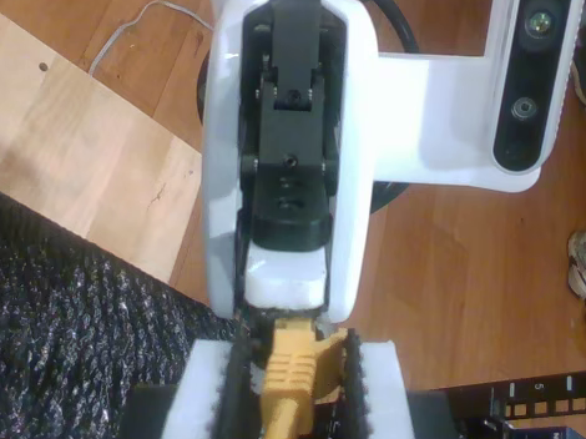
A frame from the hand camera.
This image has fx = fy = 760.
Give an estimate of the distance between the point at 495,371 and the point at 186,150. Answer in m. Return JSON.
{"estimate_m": 1.88}

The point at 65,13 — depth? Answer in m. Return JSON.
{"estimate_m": 1.55}

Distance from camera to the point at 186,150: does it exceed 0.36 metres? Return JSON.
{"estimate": true}

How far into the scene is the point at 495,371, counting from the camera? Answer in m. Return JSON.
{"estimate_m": 2.38}

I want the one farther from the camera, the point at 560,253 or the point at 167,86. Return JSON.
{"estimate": "point at 560,253"}

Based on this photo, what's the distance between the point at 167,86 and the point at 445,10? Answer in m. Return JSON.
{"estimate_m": 1.30}

